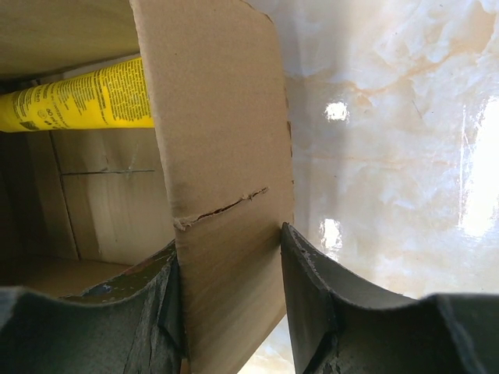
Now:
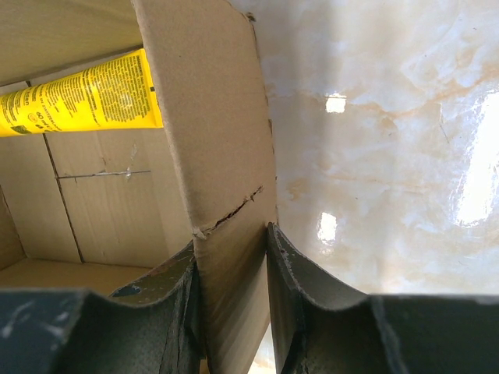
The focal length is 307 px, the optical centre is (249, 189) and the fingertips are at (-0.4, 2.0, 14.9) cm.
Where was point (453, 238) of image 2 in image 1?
[429, 214]
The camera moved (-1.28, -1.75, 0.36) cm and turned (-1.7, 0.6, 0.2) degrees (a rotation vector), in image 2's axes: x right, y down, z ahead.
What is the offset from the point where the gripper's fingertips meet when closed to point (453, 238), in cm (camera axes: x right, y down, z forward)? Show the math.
In image 1: (429, 214)
Lens distortion: small
Corrected for the turn = (429, 214) rotated by (1.7, -0.6, -0.2) degrees = (424, 204)
Parallax in y = 204 - 238 = -34 px
Pixels from centre = 204 - 189 = 15 px
Depth = (focal length · move down - pixels from centre · move ahead) / parallax = (307 · (-1.75) - 15 · 0.36) / (-34) = (-537.25 - 5.4) / (-34) = -542.65 / (-34) = 16.0 cm
Right of the camera = (x - centre x) · depth / focal length = (453 - 249) · 16.0 / 307 = 10.6 cm
Down from the camera = (y - centre y) · depth / focal length = (238 - 189) · 16.0 / 307 = 2.6 cm
From the fingertips = (right, down, depth) - fingertips = (10.6, 2.6, 16.0) - (-0.4, 2.0, 14.9) = (11.0, 0.6, 1.1) cm
Between the fingers? no
